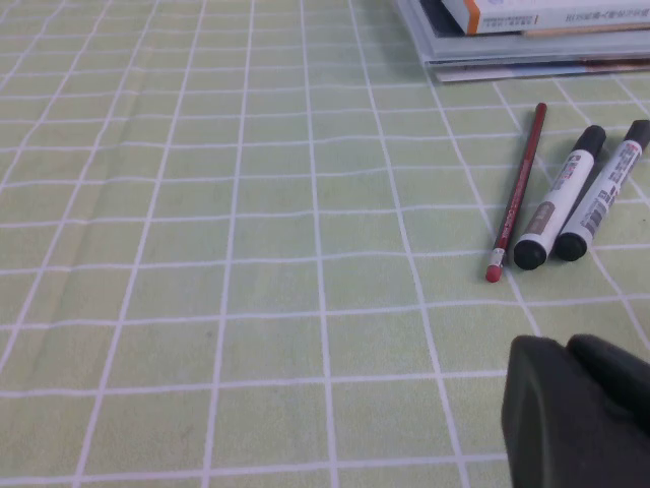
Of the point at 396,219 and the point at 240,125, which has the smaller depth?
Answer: The point at 396,219
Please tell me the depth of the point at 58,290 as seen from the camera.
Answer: 12.2 inches
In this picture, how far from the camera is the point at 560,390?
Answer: 3.7 inches
